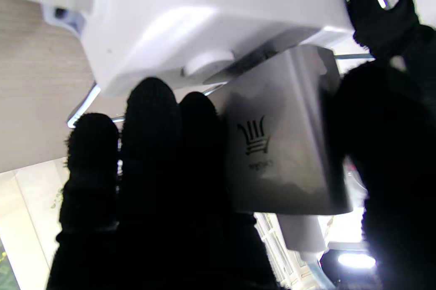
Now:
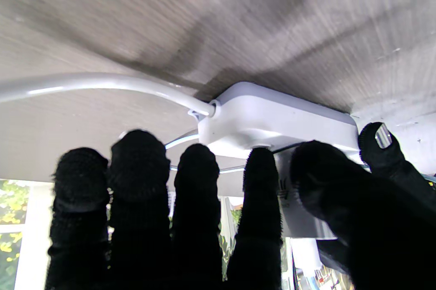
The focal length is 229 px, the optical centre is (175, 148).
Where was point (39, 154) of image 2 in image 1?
out of view
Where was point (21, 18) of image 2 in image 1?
out of view
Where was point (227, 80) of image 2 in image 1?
out of view
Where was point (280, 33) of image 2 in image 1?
out of view
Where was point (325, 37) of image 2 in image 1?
out of view
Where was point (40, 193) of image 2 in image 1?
out of view
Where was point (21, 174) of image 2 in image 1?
out of view
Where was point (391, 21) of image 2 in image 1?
out of view
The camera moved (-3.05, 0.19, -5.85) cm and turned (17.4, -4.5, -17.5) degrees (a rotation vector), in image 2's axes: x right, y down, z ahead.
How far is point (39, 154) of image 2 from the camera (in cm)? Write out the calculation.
Same point in image 1: out of view, so can't triangulate
Estimated depth ≈ 24.7 cm
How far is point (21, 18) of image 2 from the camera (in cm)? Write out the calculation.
Same point in image 1: out of view, so can't triangulate
Estimated depth ≈ 7.8 cm
